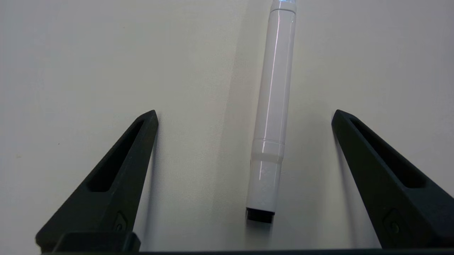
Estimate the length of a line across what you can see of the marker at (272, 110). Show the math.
Physical size ≈ 1.7 cm
Endpoints: (257, 108), (287, 112)
Size in the image = √((287 − 257)² + (112 − 108)²) = 30 px
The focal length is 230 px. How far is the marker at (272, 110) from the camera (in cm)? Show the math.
Depth = focal length × physical size / size in the image = 230 × 1.7 / 30 = 13.0 cm
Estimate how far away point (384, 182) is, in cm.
8.0
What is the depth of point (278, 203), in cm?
11.8
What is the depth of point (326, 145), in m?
0.13
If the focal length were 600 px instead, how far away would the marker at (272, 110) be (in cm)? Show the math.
Depth = focal length × physical size / size in the image = 600 × 1.7 / 30 = 34.0 cm
